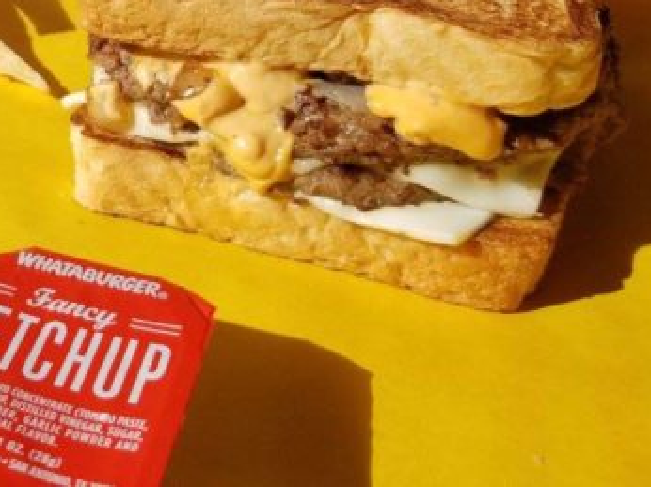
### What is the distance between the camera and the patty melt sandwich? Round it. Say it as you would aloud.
Thirty-eight centimetres.

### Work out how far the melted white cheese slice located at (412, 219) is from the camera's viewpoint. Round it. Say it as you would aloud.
Thirty-eight centimetres.

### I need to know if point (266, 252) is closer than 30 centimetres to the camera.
No.

